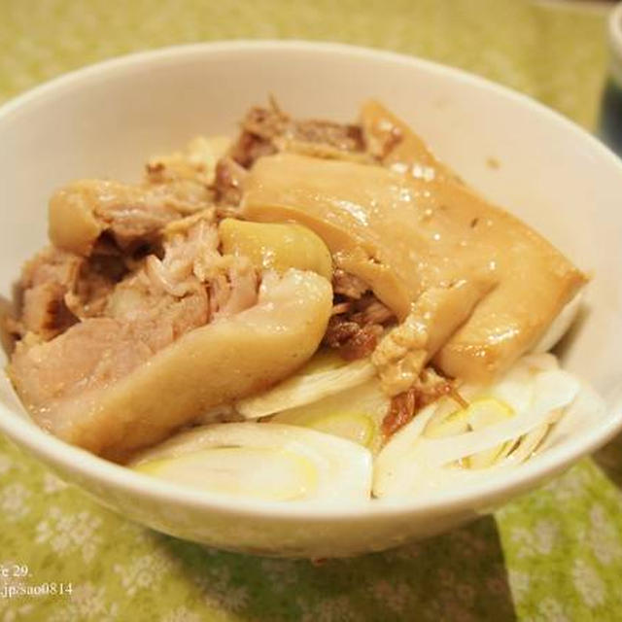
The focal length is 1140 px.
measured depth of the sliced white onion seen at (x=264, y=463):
21.3 centimetres
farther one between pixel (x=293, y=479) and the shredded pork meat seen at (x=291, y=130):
the shredded pork meat seen at (x=291, y=130)
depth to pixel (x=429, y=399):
23.0 centimetres
